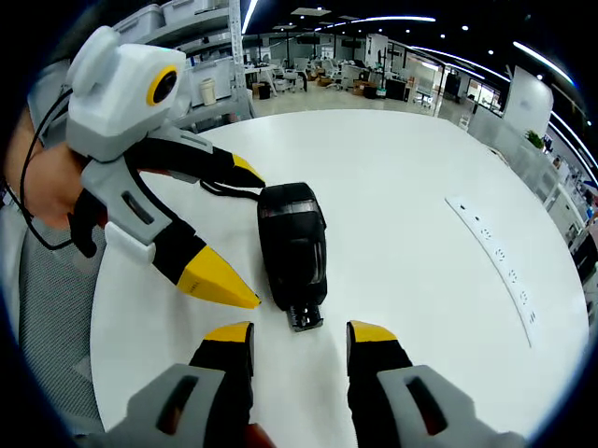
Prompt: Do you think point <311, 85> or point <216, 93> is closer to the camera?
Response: point <216, 93>

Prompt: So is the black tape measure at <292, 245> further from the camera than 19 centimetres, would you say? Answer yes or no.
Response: no

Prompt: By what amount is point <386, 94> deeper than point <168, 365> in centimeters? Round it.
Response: 342 centimetres

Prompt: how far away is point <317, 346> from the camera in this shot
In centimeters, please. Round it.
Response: 15 centimetres

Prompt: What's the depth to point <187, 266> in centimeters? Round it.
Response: 8 centimetres

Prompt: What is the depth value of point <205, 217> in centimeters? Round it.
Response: 24 centimetres

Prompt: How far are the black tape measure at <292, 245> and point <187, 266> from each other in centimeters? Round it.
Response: 7 centimetres

